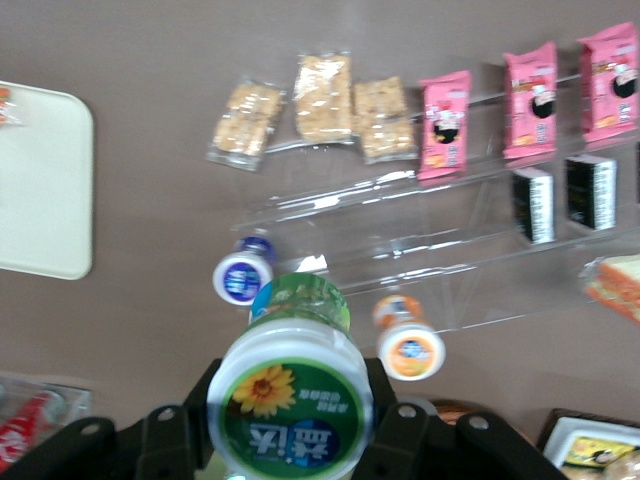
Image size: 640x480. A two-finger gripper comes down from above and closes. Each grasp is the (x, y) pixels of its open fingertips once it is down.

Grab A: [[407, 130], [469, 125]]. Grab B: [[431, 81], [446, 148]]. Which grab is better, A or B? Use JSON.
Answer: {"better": "A", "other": "finger_hits_object"}

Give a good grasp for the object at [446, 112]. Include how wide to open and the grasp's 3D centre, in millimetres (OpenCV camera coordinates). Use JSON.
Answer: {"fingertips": [[402, 133], [473, 124]], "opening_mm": 89, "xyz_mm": [144, -141, 486]}

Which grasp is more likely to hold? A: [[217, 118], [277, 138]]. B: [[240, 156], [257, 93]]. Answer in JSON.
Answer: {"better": "A", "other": "too_narrow"}

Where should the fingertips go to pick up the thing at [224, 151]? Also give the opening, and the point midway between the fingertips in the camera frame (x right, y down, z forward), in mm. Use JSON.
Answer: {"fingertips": [[218, 112], [278, 138]], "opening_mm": 84, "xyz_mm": [-99, -150, 501]}

